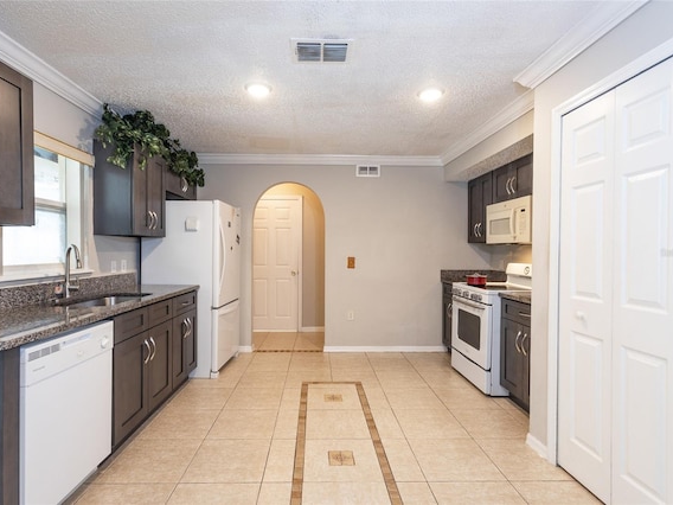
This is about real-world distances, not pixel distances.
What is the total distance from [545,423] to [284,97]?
2811 mm

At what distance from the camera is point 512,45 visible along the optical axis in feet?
7.27

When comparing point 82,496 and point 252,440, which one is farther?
point 252,440

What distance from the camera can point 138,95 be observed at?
9.39 ft

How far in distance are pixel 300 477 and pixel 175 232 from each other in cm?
258

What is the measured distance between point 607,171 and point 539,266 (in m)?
0.72

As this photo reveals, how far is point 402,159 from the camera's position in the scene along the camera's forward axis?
484 centimetres

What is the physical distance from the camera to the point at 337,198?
4847 millimetres

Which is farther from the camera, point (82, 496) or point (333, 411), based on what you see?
point (333, 411)

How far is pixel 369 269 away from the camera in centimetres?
489

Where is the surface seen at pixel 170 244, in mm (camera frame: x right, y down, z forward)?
(-1646, -76, 3787)

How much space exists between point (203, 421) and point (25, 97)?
231cm

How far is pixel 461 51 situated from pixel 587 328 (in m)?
1.68

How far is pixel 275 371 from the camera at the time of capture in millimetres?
4054

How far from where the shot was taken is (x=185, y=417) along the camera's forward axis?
2884mm

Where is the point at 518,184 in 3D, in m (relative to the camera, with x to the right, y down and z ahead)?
(1.73, -0.65, 3.77)

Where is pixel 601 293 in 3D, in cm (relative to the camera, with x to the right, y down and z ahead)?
(131, 20, 198)

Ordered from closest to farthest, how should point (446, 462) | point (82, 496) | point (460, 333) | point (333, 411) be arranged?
1. point (82, 496)
2. point (446, 462)
3. point (333, 411)
4. point (460, 333)

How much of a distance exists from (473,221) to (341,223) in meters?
1.60

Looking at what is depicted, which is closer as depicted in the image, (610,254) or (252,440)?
(610,254)

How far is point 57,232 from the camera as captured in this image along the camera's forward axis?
8.98ft

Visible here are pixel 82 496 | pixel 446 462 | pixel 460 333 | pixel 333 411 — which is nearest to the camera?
pixel 82 496

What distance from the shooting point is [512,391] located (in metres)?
3.21
